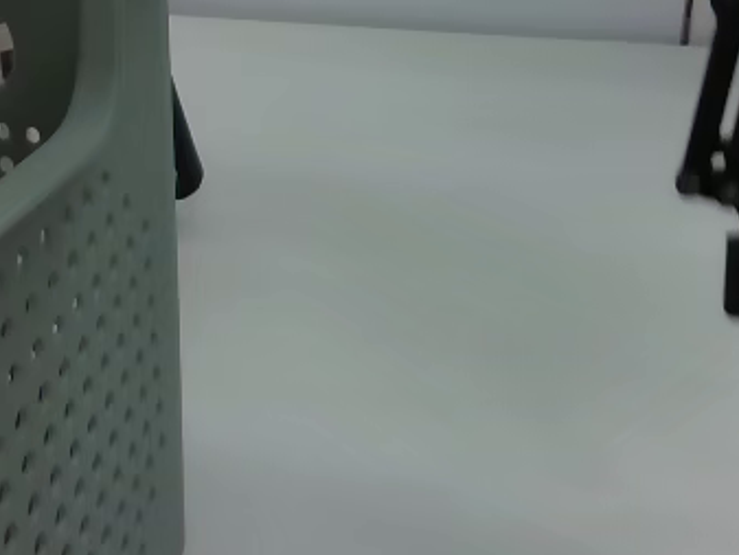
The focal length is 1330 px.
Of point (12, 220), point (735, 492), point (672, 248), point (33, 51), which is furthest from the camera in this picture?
point (672, 248)

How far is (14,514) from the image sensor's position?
257mm

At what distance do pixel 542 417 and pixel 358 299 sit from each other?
0.103m

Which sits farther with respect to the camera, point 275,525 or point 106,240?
point 275,525

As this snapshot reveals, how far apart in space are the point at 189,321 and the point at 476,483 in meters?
0.146

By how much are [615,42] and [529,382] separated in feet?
1.303

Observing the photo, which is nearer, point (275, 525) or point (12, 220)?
point (12, 220)

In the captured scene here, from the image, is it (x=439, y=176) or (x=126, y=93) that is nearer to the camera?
(x=126, y=93)

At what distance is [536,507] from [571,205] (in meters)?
0.225

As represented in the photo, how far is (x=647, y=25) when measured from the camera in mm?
814

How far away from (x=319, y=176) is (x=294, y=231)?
0.203ft

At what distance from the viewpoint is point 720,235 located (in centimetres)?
57.5

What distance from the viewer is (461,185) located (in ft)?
2.048

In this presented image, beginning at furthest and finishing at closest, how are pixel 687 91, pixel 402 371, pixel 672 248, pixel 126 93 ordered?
pixel 687 91 > pixel 672 248 > pixel 402 371 > pixel 126 93

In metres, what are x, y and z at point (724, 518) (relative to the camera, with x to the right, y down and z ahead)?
(0.105, 0.072, 0.402)

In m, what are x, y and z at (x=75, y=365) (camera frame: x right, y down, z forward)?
(-0.062, 0.019, 0.280)

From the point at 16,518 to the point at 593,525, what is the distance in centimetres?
19.6

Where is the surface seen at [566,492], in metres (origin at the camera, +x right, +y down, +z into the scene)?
(0.060, 0.066, 0.413)

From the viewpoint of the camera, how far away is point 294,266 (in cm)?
55.1

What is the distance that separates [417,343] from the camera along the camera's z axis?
49.4 cm

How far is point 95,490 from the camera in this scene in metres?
0.297

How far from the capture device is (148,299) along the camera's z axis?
0.322 m

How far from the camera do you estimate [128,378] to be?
12.29 inches
